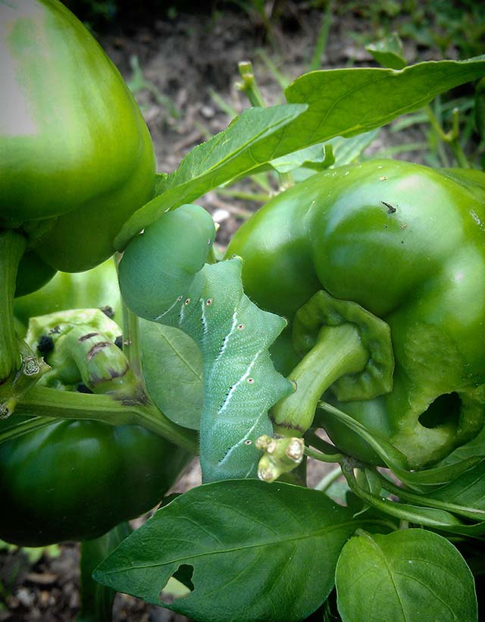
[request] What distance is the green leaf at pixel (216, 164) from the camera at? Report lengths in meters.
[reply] about 0.203 m
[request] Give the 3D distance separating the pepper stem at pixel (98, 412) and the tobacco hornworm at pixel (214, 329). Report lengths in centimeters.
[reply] about 3.7 cm
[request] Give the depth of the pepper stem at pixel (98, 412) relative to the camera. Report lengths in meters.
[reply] about 0.235 m
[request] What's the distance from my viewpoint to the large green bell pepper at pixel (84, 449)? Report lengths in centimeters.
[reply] about 25.4 cm
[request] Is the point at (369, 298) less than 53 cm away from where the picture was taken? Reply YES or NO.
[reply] YES
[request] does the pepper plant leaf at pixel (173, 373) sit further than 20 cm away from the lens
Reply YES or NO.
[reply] YES
